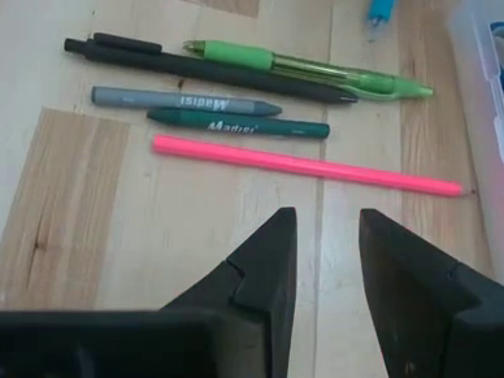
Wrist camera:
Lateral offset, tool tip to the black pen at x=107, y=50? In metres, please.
left by 0.096 metres
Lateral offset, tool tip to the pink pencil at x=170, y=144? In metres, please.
left by 0.064 metres
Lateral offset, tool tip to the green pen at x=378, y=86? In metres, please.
right by 0.040 metres
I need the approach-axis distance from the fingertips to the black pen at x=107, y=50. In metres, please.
0.107 metres
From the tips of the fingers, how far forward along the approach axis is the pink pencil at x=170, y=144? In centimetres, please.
8.6 centimetres
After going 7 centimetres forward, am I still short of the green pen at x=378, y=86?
yep
